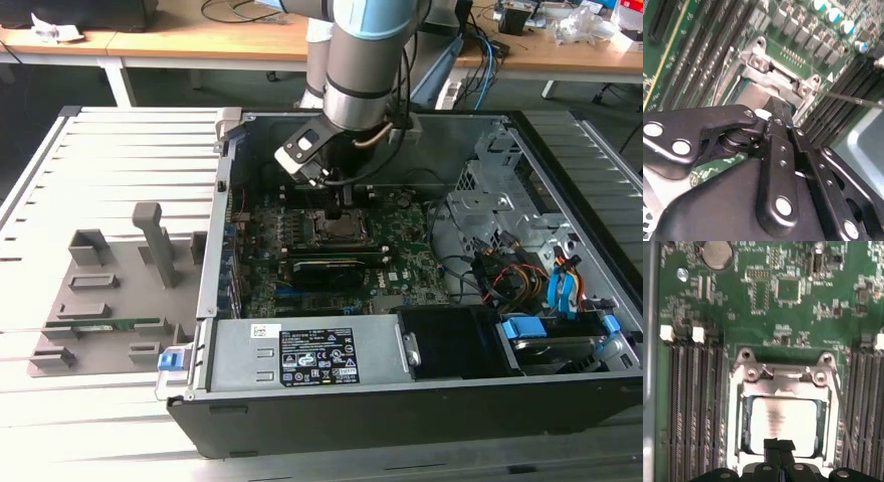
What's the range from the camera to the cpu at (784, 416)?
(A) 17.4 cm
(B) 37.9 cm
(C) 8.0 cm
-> (A)
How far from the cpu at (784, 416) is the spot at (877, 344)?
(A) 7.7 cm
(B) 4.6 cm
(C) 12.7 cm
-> (A)
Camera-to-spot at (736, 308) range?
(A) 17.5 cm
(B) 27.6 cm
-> (A)
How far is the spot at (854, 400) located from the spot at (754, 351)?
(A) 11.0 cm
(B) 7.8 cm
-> (B)
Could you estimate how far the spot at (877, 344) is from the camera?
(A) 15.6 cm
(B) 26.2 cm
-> (A)
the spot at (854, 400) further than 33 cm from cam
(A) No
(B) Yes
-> (A)
